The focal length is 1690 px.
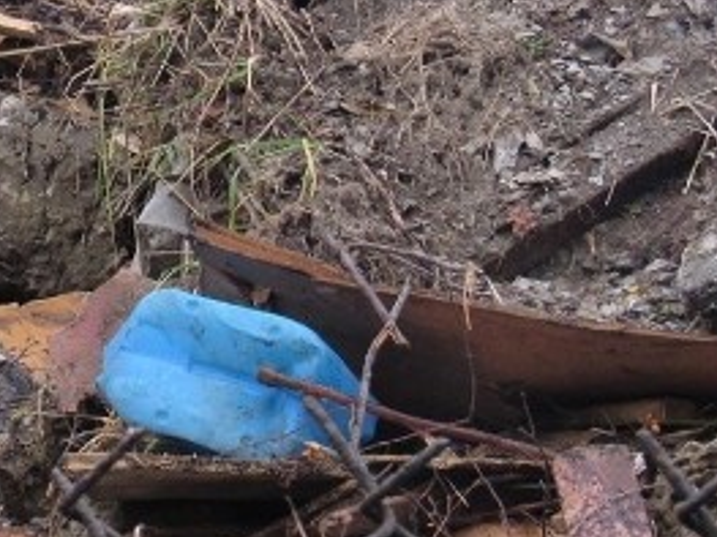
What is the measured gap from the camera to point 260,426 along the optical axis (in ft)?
9.14

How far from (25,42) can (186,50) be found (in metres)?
0.71

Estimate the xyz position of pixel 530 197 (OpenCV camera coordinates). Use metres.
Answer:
(0.38, -0.16, 3.97)

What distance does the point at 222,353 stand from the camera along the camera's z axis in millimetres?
2868

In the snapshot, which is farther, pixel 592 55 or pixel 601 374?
pixel 592 55

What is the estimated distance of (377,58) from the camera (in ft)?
14.7

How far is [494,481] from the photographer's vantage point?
8.48ft

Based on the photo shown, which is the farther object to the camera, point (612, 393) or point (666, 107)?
point (666, 107)

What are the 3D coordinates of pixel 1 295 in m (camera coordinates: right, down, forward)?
(-0.93, 0.07, 4.39)

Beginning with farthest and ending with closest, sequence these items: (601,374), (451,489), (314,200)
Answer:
(314,200) → (601,374) → (451,489)

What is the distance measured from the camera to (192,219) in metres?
3.94

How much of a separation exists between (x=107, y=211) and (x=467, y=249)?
1.00 metres

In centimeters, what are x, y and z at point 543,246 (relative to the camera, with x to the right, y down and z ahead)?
(40, -5, 390)

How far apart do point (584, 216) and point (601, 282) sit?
19 cm

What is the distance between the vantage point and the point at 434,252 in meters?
3.84

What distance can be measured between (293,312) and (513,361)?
1.37 ft

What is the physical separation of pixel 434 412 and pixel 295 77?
5.34 feet

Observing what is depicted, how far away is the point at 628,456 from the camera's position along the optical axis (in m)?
2.15

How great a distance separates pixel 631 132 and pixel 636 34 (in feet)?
1.67

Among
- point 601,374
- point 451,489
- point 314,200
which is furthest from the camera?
point 314,200

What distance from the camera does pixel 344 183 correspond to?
13.2ft

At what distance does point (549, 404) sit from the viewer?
312cm
